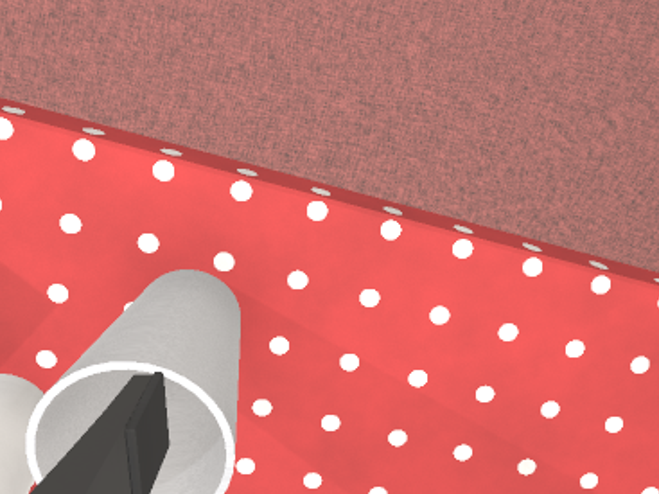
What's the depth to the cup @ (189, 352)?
272 millimetres

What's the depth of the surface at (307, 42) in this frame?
1068 millimetres

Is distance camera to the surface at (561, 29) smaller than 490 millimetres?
no

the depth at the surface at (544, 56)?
1074 millimetres

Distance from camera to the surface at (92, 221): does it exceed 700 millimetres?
no

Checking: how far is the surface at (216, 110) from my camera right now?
1102 millimetres

